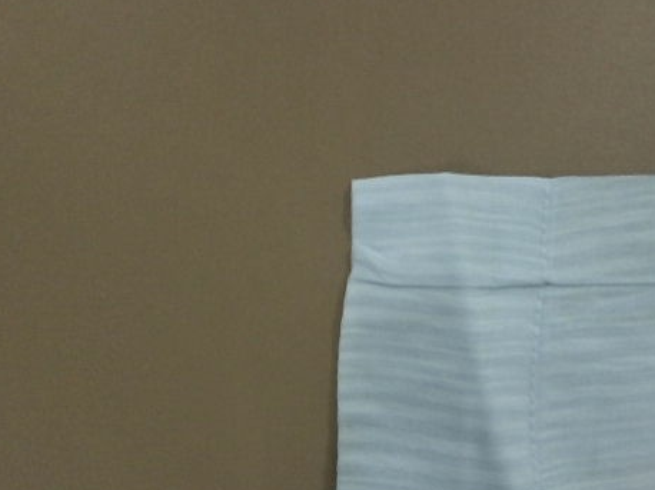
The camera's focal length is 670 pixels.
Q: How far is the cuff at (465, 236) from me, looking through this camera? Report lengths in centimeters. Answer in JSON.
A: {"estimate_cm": 16.0}
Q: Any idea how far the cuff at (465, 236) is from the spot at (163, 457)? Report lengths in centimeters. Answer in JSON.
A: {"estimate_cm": 8.7}
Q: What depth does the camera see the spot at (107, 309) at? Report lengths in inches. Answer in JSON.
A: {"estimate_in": 6.1}
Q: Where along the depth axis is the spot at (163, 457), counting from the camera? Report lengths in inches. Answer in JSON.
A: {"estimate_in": 6.1}
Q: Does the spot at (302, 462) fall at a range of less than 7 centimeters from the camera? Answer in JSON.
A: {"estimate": false}
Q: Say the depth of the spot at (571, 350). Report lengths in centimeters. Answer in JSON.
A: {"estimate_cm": 16.0}
